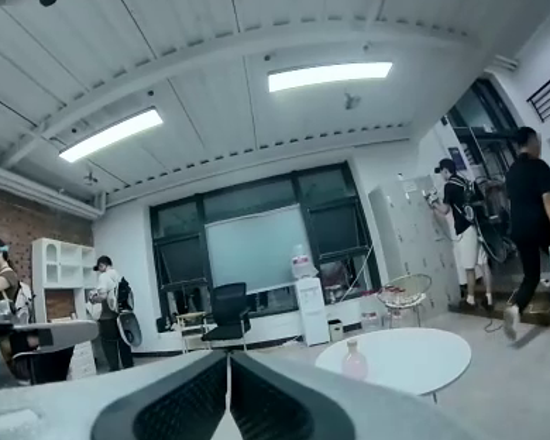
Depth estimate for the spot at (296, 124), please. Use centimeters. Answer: 293.8 cm.
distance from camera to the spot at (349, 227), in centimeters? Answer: 345.5 cm.
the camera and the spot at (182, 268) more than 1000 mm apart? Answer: Yes.
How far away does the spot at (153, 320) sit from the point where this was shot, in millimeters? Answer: 2677 mm.
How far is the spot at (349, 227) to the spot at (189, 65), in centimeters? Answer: 303.8 cm.
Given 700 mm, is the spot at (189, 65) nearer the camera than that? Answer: No.
